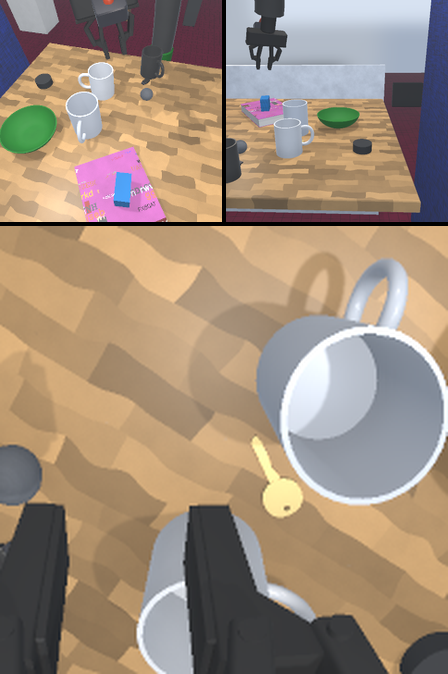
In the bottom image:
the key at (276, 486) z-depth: 34.9 centimeters
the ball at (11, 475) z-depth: 30.4 centimeters
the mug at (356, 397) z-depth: 33.4 centimeters
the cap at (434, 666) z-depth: 37.6 centimeters
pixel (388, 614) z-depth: 38.7 centimeters
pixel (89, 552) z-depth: 36.2 centimeters
